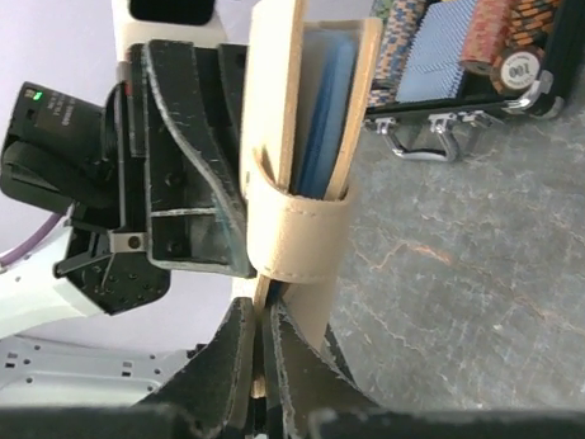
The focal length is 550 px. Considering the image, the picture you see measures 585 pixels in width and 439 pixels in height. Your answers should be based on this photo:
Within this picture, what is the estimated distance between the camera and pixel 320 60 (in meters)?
0.126

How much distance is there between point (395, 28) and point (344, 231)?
0.492 metres

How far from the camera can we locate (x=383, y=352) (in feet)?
1.710

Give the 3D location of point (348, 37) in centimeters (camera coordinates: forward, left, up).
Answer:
(12.4, -1.2, 4.0)

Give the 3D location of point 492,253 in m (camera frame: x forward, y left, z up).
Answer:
(0.429, -0.154, -0.026)

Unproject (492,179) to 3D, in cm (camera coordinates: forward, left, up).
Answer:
(45.1, -16.1, 3.2)

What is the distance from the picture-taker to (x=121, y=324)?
0.848m

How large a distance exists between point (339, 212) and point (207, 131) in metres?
0.110

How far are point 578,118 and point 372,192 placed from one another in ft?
0.841

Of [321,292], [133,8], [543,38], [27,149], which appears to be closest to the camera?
[321,292]

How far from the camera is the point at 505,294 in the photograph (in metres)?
0.405

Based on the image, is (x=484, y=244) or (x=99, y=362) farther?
(x=99, y=362)

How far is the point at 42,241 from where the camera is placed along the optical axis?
390mm

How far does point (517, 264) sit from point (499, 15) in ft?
0.627

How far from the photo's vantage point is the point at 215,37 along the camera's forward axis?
0.934 ft

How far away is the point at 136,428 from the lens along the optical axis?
3.2 cm

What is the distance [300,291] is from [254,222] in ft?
0.068

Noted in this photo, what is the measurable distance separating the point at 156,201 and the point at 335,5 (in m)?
0.528

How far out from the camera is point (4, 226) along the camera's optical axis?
0.716 meters

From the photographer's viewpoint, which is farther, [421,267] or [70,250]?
[421,267]

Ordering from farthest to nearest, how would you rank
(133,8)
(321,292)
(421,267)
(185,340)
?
(185,340) > (421,267) > (133,8) > (321,292)

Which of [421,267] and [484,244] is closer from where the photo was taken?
[484,244]

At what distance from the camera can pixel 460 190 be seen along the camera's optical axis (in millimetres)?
484
